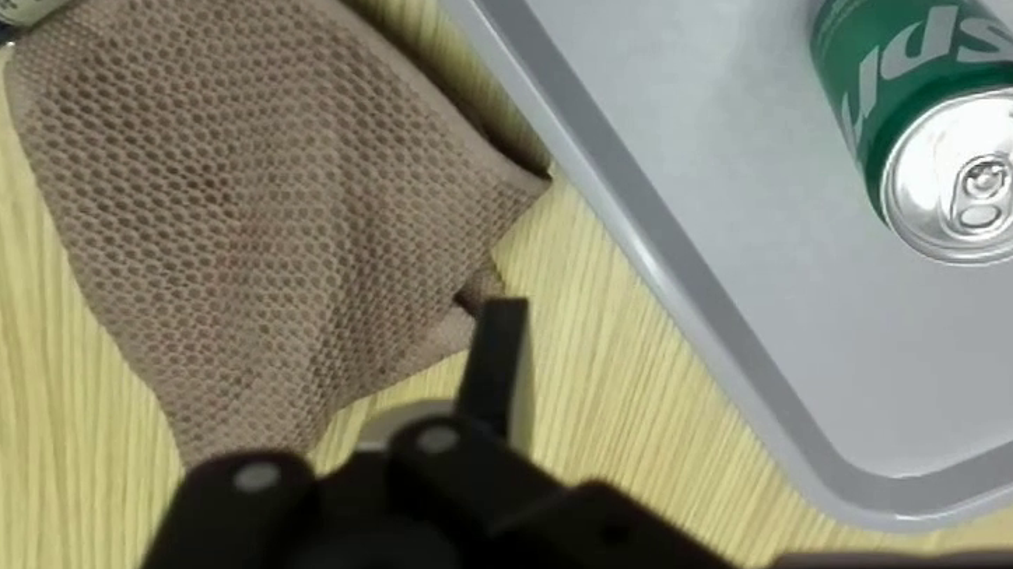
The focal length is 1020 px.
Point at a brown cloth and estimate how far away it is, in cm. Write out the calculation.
Location: (279, 192)
Edges: (83, 293), (424, 76)
Apparent size = sqrt((424 - 83)^2 + (293 - 76)^2) = 404 px
Real size ≈ 14.2 cm
Distance from the camera = focal length * real size / apparent size = 1020 * 14.2 / 404 = 35.9 cm
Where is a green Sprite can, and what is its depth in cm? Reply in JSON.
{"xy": [957, 115], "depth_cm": 25.5}
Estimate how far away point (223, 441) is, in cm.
37.6
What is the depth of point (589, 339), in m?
0.424
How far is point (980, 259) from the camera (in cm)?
27.5
